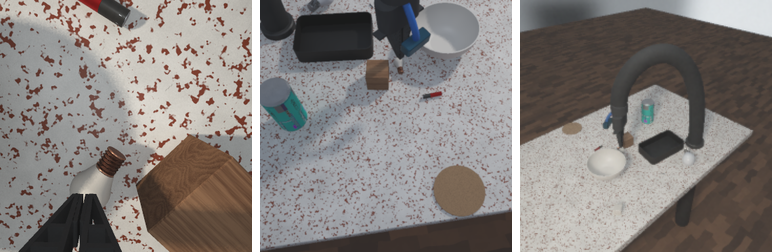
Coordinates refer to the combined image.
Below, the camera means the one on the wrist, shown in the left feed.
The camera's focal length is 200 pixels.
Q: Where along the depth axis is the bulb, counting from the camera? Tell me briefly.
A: Roughly 12.0 centimetres from the viewpoint.
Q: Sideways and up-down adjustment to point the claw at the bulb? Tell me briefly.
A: Shift it 0.7 centimetres right and 0.7 centimetres up.
